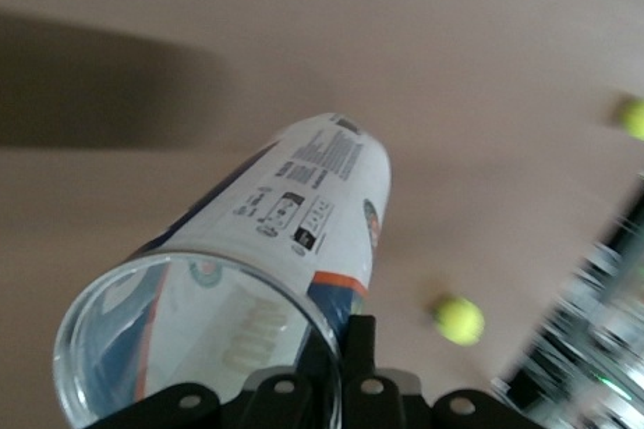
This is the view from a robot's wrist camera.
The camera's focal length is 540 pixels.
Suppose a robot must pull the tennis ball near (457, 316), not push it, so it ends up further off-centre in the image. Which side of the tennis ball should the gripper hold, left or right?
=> right
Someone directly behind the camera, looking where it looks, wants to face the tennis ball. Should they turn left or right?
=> right
